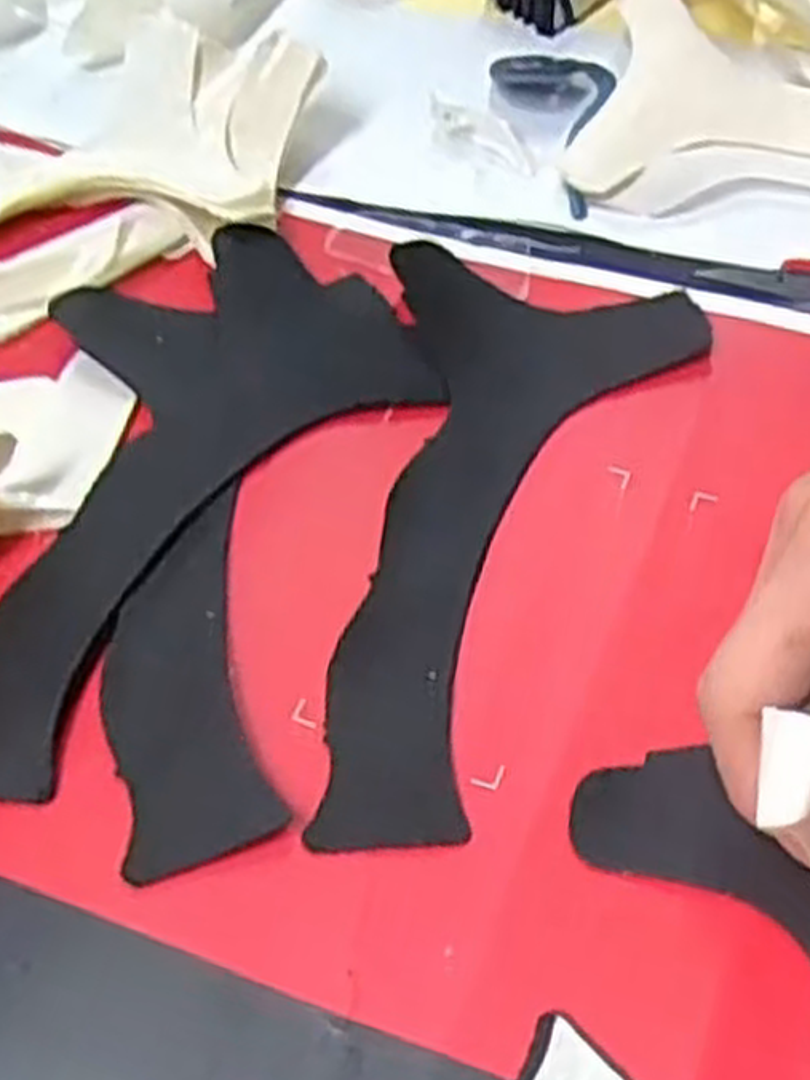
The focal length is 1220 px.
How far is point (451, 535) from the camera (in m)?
0.319
